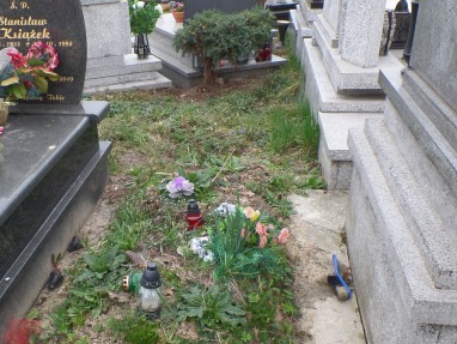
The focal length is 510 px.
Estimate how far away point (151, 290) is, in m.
2.238
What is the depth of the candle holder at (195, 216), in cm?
306.4
